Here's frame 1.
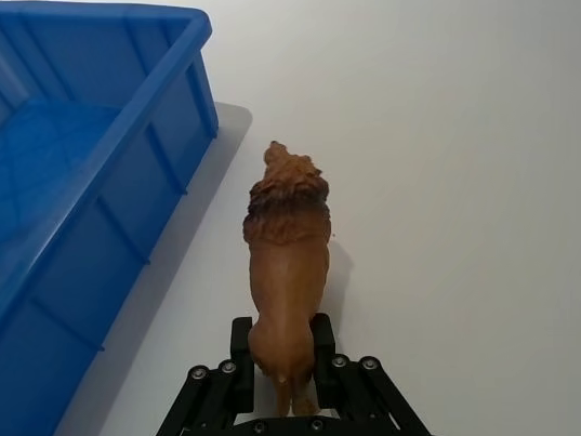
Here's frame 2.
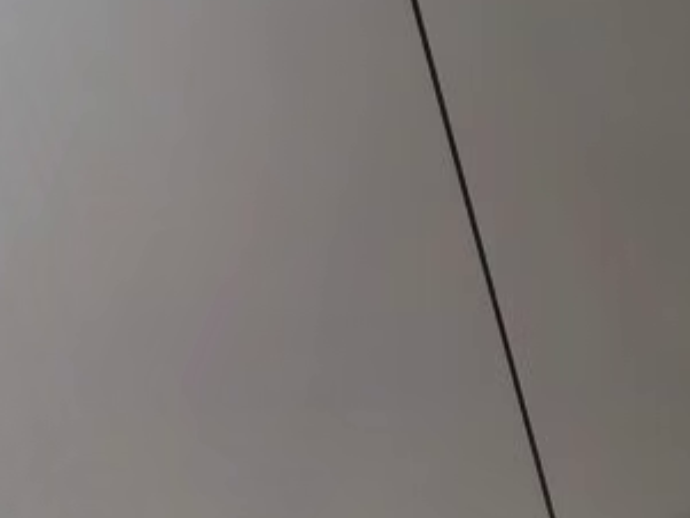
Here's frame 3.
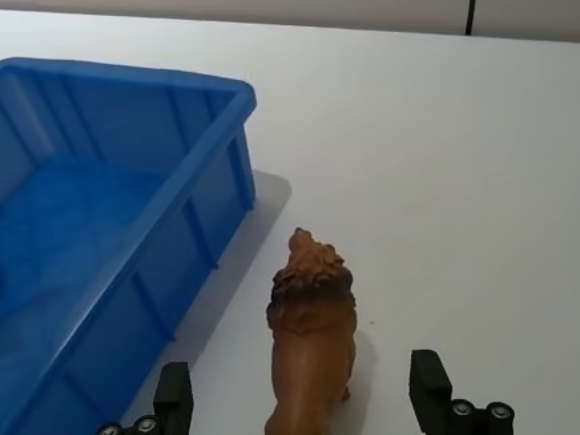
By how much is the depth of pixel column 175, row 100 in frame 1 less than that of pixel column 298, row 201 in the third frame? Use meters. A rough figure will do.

0.10 m.

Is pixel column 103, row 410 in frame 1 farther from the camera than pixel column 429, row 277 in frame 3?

No.

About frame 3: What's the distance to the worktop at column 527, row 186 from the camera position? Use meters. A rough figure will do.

0.30 m.

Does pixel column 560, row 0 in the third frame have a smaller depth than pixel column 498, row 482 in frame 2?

Yes.

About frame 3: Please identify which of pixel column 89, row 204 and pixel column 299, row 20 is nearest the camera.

Pixel column 89, row 204.

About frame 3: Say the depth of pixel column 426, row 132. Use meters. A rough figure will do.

0.35 m.

